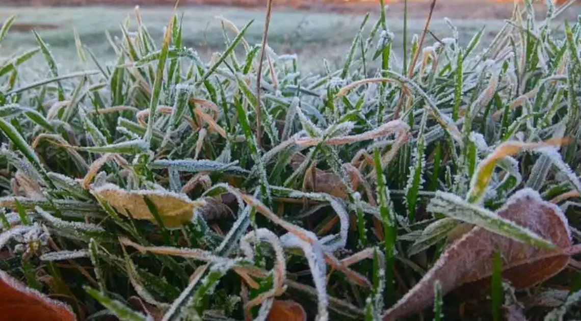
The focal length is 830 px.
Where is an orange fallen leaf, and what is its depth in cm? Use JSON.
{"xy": [140, 210], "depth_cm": 29.6}
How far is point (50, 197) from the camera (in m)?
0.313
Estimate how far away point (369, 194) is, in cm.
30.9
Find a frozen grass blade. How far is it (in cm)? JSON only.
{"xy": [483, 219], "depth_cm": 25.8}
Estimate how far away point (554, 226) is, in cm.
26.7
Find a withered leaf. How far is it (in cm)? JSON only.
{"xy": [484, 249], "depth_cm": 26.9}
